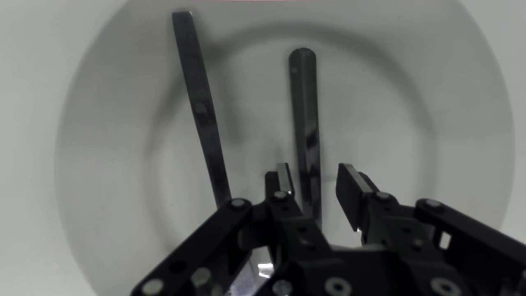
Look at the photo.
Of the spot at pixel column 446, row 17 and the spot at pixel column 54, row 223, the spot at pixel column 446, row 17 is higher.
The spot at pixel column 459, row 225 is 0.088 meters above the table.
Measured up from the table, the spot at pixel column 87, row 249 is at 0.028 meters.
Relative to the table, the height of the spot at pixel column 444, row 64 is 0.019 meters.
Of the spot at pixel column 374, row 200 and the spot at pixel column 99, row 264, the spot at pixel column 374, row 200 is higher.
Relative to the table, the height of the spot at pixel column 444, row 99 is 0.017 meters.
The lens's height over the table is 0.178 meters.
